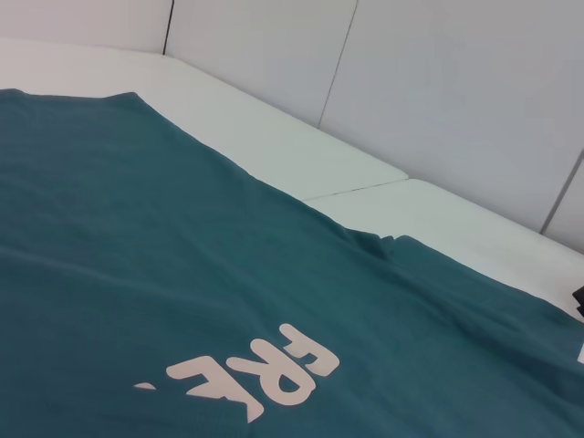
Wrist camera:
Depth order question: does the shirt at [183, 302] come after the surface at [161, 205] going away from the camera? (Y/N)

N

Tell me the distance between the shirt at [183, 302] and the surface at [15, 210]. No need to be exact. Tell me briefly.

Around 15 centimetres, point to point.

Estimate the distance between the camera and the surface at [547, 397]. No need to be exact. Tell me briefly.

Roughly 39 centimetres from the viewpoint.

